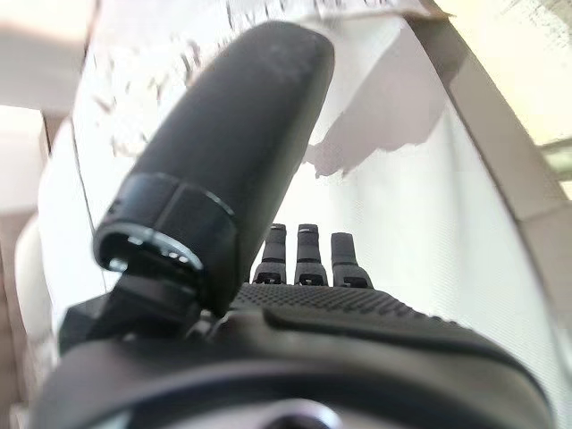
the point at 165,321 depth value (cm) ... 4.9
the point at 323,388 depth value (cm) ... 4.3
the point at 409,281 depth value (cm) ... 30.0
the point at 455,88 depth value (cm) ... 36.9
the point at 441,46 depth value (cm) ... 37.9
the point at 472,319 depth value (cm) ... 29.5
